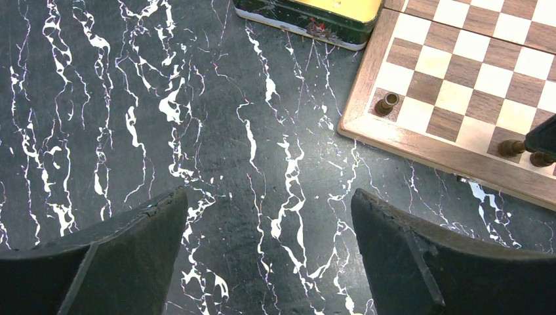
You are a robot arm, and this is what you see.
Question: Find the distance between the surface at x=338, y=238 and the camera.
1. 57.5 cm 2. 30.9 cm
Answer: 2.

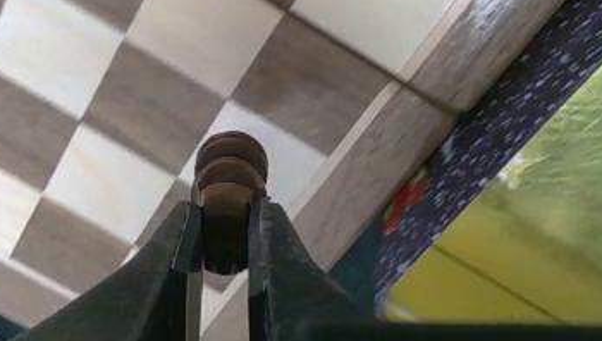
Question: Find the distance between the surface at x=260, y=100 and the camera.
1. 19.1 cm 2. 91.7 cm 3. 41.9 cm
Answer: 1.

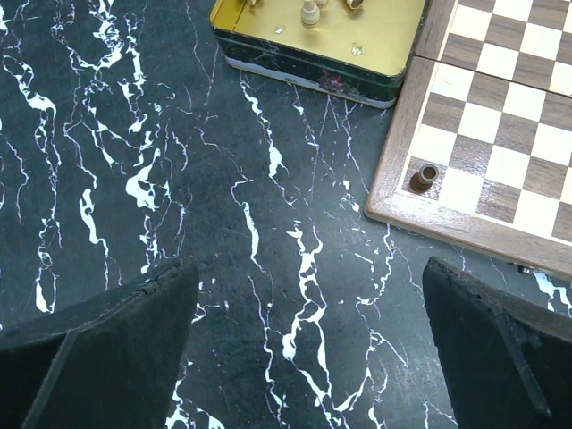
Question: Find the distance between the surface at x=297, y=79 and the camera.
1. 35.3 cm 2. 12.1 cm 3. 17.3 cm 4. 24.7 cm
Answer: 1.

